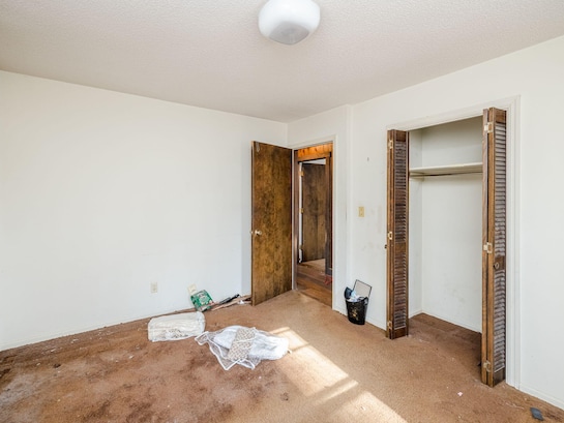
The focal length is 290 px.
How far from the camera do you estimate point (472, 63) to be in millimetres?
2277

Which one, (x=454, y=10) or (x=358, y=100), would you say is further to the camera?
(x=358, y=100)

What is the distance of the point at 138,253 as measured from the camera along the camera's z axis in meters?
3.05

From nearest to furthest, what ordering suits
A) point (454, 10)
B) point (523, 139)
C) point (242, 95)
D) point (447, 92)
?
point (454, 10) < point (523, 139) < point (447, 92) < point (242, 95)

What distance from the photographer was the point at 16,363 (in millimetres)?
2240

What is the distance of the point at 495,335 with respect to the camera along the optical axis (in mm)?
2085

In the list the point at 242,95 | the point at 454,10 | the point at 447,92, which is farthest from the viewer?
the point at 242,95

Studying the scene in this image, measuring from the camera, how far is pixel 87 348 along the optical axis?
8.19ft

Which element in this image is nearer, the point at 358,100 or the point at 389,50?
the point at 389,50

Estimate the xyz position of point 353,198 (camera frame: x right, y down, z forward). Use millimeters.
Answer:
(792, -151, 3302)

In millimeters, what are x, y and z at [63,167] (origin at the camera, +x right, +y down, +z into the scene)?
(-2017, -411, 2641)

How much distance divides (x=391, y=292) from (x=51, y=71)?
3.52 meters

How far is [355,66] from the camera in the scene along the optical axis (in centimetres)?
232

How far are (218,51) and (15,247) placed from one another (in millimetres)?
2386

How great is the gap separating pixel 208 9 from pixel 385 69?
1.47 meters

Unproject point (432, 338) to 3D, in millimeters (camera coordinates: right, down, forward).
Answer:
(1394, 1186, 2778)

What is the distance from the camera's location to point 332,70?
2.39 metres

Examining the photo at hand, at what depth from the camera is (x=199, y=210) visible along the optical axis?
344cm

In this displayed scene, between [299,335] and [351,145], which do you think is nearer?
[299,335]

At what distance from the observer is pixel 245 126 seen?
3788 mm

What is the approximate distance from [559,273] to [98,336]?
3.66 meters

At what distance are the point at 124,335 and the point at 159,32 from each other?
101 inches

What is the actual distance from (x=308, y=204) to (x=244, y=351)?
358 cm
